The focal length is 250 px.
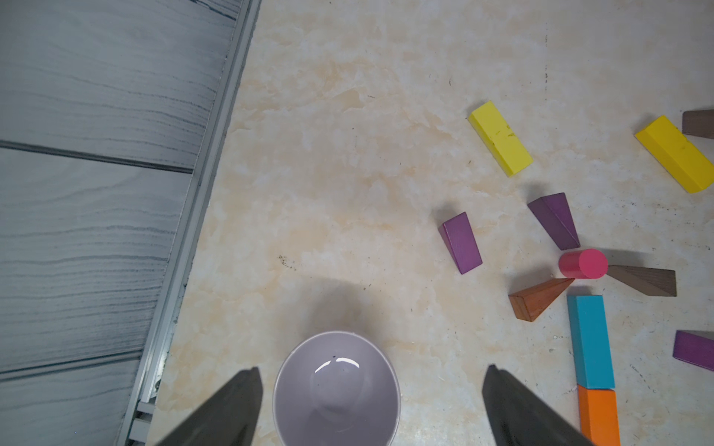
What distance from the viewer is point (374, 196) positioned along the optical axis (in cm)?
31.2

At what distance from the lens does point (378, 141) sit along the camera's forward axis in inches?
12.67

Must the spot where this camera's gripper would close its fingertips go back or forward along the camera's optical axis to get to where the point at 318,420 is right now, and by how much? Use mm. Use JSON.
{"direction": "forward", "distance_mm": 155}

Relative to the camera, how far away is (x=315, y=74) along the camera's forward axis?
0.339 m

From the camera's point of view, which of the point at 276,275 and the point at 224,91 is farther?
the point at 224,91

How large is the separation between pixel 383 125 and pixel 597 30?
31.1 centimetres

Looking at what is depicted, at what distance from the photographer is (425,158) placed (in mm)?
316

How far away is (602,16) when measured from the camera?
0.337 metres

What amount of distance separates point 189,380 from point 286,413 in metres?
0.146

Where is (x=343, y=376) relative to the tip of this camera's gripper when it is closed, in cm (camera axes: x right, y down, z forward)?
(-2.5, 9.2, 17.8)

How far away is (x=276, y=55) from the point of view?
13.60 inches

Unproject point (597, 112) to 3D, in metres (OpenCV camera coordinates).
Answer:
(0.293, -0.149, 0.317)

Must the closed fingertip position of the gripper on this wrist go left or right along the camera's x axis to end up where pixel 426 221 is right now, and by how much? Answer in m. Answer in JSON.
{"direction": "right", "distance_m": 0.074}

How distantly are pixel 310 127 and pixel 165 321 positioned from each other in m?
0.292

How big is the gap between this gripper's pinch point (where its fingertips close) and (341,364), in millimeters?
200

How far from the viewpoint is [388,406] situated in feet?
0.743

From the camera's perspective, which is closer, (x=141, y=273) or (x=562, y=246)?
(x=562, y=246)

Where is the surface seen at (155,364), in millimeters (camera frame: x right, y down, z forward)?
(-257, 146, 304)

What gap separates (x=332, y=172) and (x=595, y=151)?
0.327m

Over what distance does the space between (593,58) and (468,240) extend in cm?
29.2

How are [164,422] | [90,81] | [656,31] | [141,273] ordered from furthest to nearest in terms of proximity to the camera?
[656,31] > [141,273] > [164,422] > [90,81]

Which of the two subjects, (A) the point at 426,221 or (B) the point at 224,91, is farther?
(B) the point at 224,91

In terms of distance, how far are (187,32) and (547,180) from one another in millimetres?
492

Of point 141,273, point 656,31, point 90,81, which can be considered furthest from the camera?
point 656,31

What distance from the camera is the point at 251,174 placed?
321mm

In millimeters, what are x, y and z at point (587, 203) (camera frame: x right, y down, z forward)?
(266, -38, 300)

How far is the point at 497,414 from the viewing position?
0.271ft
